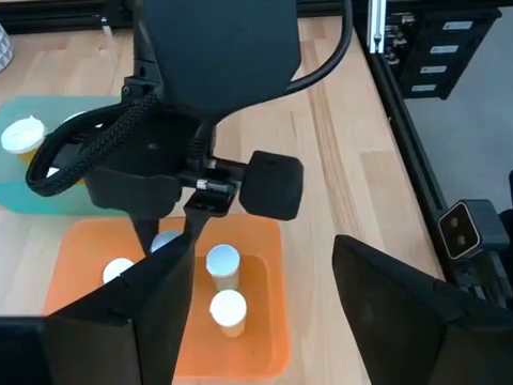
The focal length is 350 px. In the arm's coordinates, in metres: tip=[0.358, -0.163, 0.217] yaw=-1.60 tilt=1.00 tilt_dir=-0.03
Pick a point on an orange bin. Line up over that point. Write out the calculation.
Orange bin: at (248, 357)
Where the gripper would land: (248, 382)
Error right in the image ≈ 0.000 m
Error up in the image ≈ 0.019 m
Image right, in the arm's axes = (cos(yaw), sin(yaw)) = (cos(-1.60), sin(-1.60)) = (-0.029, -1.000)
Image up, in the arm's axes = (-sin(yaw), cos(yaw)) = (1.000, -0.029)
Move = error right · image right + error up · image up = 0.000 · (-0.029, -1.000) + 0.019 · (1.000, -0.029) = (0.019, -0.001) m
Goal = tip + move = (0.358, -0.163) + (0.019, -0.001) = (0.377, -0.164) m
Distance to move = √(0.019² + (-0.001)²) = 0.019 m
Lined up before the move (within 0.02 m)? 0.019 < 0.02, so yes
